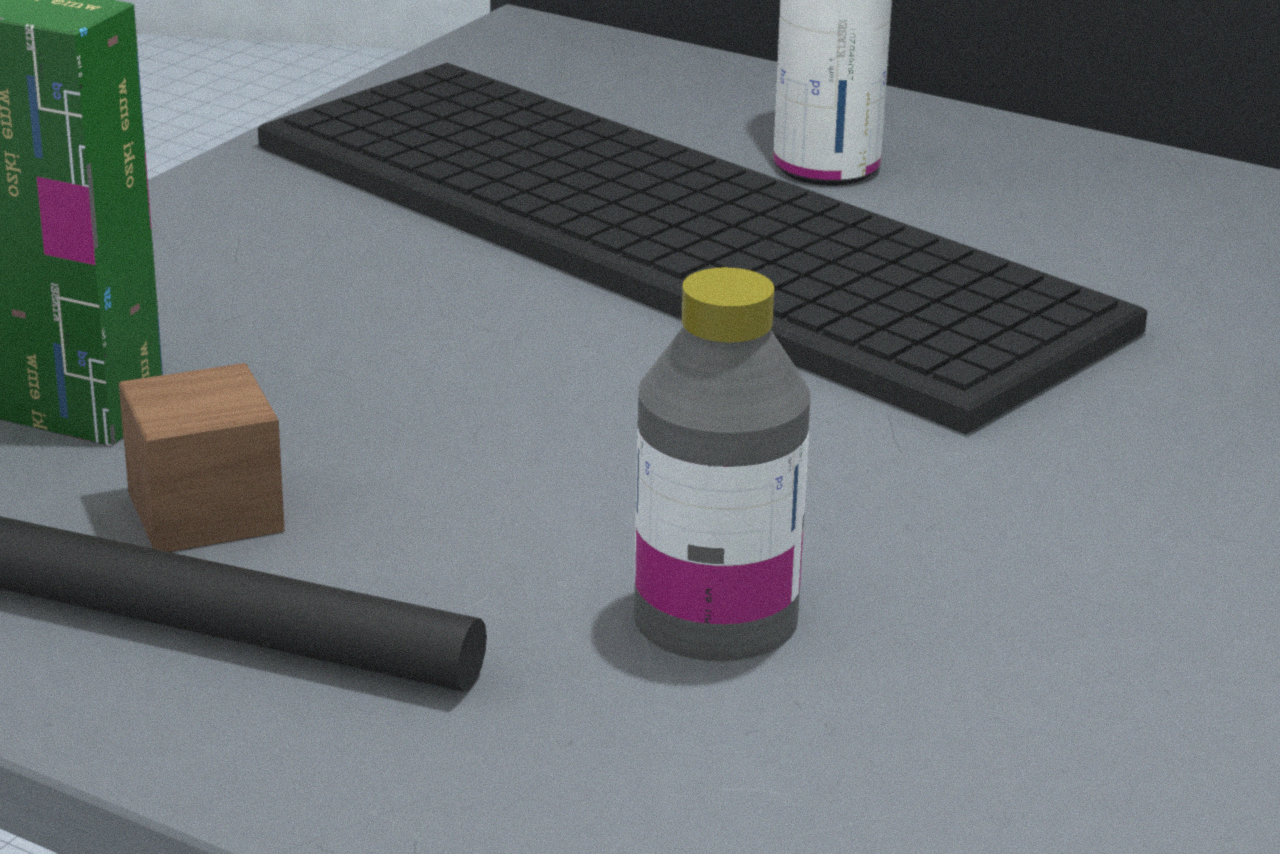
The actual distance between the keyboard at pixel column 709, row 211 and the bottle at pixel column 721, row 477 is close to 36 cm.
The camera is separated from the keyboard at pixel column 709, row 211 by 117 cm.
The scene depth at the point at column 717, row 578 is 86 cm.
